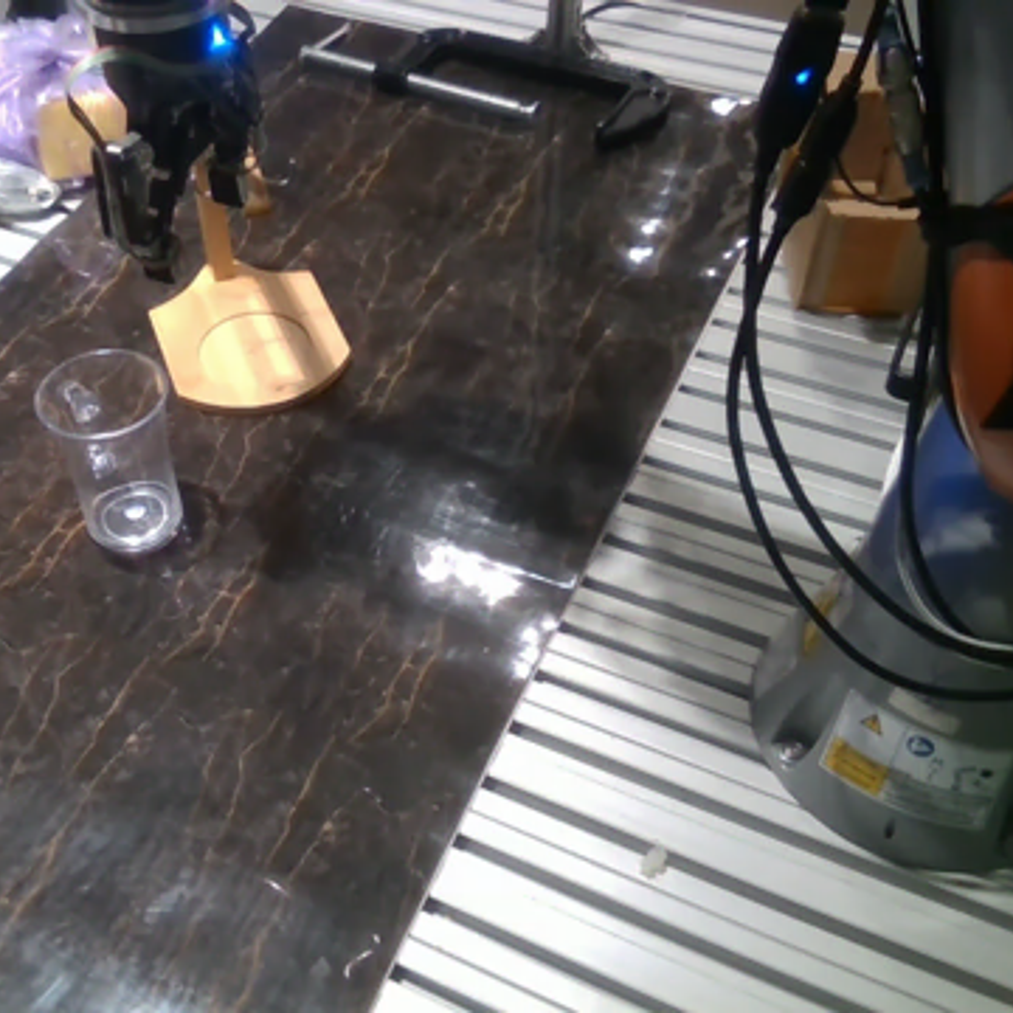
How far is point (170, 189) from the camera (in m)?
0.76
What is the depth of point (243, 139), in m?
0.82
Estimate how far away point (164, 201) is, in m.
0.76
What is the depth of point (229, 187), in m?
0.85
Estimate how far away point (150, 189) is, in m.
0.76
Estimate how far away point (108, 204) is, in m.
0.74
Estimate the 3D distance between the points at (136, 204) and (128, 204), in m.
0.005
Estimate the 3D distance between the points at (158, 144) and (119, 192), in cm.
3.7
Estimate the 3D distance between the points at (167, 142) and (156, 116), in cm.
1.8
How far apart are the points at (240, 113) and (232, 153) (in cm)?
2.6
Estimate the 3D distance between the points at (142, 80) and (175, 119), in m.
0.04
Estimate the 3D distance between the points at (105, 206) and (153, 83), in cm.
7.6
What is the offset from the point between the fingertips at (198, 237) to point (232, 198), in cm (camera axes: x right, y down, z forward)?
1.9, -3.1, 2.2
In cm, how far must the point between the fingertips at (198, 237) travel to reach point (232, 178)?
4.7
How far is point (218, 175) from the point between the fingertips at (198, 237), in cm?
4.7
